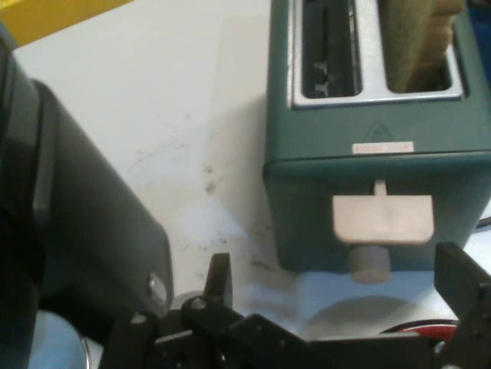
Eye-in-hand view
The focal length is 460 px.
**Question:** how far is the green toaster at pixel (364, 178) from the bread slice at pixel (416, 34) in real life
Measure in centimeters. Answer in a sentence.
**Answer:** They're about 10.6 centimetres apart.

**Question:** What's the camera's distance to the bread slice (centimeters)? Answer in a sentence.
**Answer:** It's roughly 29.1 centimetres from the lens.

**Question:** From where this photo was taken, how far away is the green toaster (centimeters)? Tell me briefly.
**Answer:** About 25.3 centimetres.

